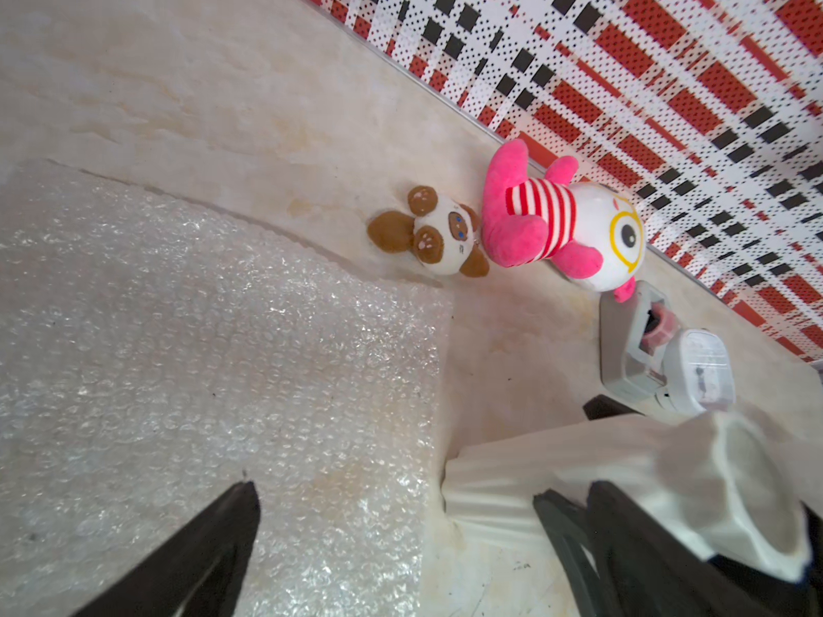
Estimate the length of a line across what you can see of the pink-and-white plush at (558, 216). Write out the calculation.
Physical size ≈ 17.0 cm
Opposite edges: (483, 194), (645, 243)
Size in the image = sqrt((645 - 483)^2 + (243 - 194)^2) = 169 px
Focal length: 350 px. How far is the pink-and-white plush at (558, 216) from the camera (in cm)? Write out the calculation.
Distance = focal length * physical size / size in the image = 350 * 17.0 / 169 = 35.2 cm
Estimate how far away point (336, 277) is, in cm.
28.8
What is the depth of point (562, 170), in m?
0.36
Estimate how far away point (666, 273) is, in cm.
51.7
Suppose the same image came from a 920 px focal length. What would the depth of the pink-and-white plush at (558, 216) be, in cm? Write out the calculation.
Distance = focal length * physical size / size in the image = 920 * 17.0 / 169 = 92.5 cm
